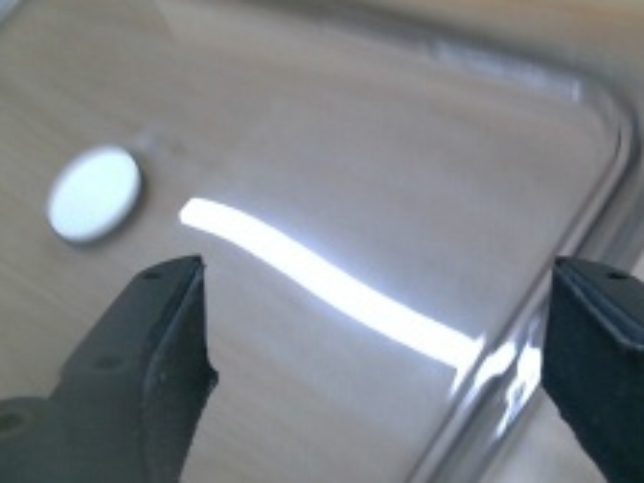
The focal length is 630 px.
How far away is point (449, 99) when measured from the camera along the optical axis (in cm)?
18.4

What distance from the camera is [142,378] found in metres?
0.068

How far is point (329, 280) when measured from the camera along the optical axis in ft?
0.554

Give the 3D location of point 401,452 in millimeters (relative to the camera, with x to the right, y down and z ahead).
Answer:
(18, 48, 140)

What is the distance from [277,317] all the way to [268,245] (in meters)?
0.023

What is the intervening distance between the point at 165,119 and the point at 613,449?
0.187 metres

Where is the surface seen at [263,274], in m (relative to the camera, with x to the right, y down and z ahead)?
(-0.017, 0.009, 0.178)

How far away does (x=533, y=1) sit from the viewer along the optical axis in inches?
7.37

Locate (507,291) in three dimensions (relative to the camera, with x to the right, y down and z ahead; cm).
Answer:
(4.4, 1.2, 14.9)

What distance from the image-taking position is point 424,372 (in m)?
0.147

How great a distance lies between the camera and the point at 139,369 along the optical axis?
0.226ft

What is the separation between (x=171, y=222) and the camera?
0.657 feet

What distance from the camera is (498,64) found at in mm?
183

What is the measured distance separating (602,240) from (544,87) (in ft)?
0.164

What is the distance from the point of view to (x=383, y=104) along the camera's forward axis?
0.629 ft

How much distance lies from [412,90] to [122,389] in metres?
0.146

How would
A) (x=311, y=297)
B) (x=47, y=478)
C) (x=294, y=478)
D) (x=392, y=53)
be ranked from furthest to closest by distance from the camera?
(x=392, y=53) > (x=311, y=297) > (x=294, y=478) > (x=47, y=478)

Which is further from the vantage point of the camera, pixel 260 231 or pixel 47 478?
pixel 260 231

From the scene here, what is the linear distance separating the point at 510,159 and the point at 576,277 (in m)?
0.084

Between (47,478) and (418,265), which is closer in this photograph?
(47,478)

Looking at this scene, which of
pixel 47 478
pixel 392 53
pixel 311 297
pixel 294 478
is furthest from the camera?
pixel 392 53

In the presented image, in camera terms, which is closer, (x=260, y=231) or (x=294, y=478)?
(x=294, y=478)

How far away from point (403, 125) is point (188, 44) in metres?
0.103
